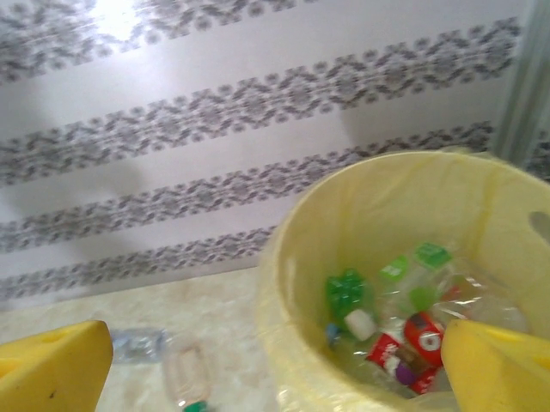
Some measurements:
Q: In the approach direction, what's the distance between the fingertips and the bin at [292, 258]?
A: 21.5 centimeters
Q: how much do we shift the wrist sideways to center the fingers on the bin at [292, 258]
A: right 1.8 centimeters
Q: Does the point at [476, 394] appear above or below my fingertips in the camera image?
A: below
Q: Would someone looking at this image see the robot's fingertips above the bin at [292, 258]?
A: no
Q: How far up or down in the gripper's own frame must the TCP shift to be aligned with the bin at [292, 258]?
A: down 12.0 centimeters
